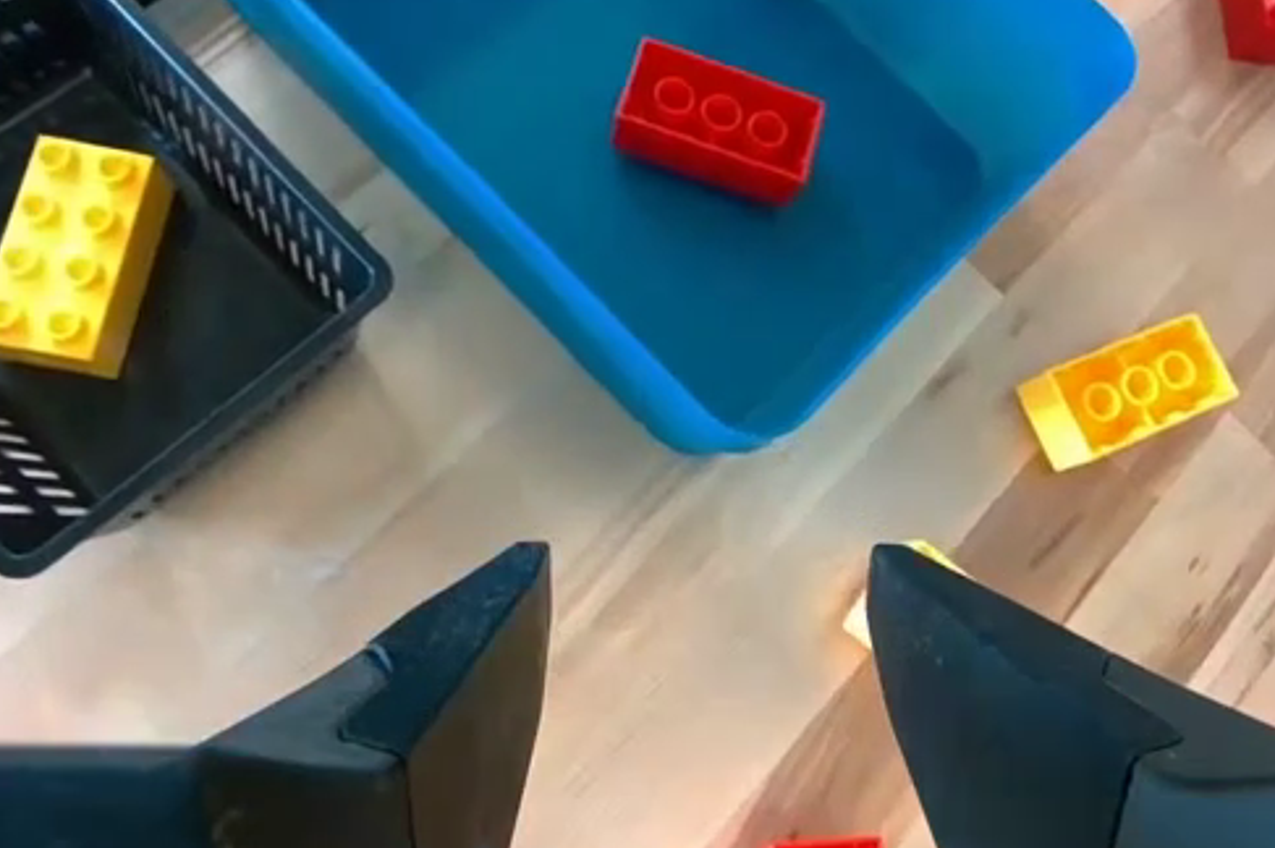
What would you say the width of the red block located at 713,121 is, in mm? 37 mm.
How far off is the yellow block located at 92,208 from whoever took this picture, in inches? 9.4 in.
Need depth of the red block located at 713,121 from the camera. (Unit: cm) 28.7 cm.
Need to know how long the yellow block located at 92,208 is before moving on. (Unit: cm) 6.5 cm.
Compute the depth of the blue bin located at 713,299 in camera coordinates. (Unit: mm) 289 mm.
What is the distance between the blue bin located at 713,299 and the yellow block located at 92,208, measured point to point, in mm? 188 mm.
